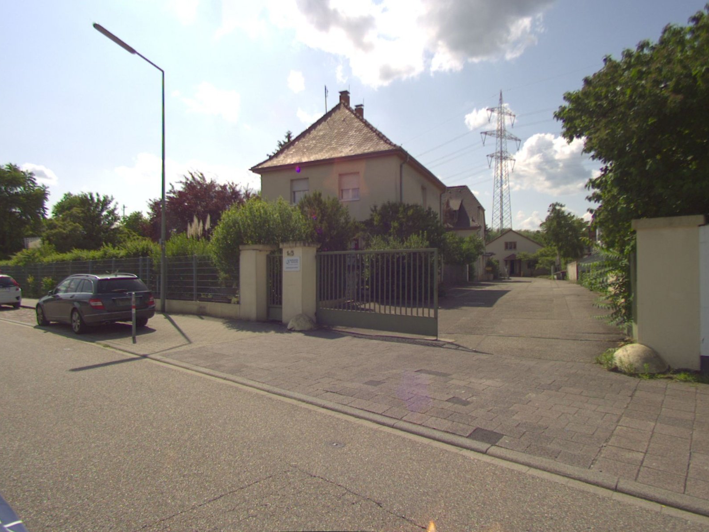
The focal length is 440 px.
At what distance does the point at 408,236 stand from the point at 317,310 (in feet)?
31.5

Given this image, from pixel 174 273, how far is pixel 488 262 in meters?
52.1

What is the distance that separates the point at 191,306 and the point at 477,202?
45961 millimetres

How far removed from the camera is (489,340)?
375 inches

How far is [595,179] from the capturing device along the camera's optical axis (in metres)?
7.00

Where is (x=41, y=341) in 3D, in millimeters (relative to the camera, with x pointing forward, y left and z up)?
(9367, 6909, -1622)

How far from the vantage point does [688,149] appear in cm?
644

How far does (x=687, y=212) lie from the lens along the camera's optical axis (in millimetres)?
6844

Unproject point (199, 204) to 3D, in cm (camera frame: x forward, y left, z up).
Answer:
(2366, 846, 327)

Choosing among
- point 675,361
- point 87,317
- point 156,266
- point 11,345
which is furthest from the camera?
point 156,266

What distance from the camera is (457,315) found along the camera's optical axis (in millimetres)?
14167

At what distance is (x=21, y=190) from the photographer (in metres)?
39.1

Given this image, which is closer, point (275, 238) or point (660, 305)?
point (660, 305)

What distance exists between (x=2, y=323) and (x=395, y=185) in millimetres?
16849

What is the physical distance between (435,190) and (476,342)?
73.9ft

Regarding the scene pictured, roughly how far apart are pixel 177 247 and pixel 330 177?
32.9ft

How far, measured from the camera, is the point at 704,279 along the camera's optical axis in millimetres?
6363

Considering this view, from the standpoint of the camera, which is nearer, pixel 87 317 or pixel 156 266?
pixel 87 317

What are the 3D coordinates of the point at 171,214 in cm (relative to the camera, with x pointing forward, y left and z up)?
(2337, 990, 271)

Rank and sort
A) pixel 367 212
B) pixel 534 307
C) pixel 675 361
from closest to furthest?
pixel 675 361, pixel 534 307, pixel 367 212

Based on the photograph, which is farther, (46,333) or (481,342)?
(46,333)

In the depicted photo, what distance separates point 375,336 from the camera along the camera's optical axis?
10.0 metres

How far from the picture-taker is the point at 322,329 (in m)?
11.0
